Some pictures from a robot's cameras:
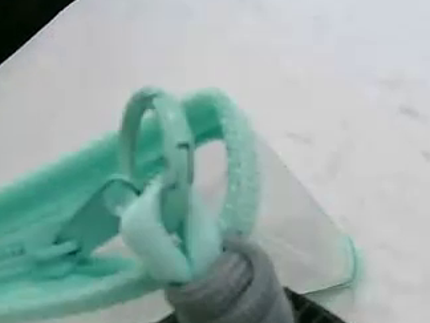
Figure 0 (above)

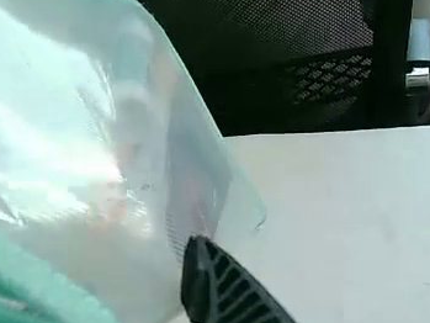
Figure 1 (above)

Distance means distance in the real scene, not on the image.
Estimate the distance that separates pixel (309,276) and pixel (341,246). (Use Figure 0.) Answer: approx. 0.9 inches
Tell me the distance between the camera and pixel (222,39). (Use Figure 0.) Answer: approx. 16.6 inches
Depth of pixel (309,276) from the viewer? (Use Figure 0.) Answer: approx. 12.0 inches
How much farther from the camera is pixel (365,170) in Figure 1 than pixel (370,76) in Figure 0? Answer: 4.7 inches
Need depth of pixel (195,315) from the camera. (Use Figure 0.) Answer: approx. 3.9 inches
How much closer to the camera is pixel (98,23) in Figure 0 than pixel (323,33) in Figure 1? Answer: 11.3 inches
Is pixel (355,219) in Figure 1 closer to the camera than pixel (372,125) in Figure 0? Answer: no
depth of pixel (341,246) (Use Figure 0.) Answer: approx. 12.1 inches
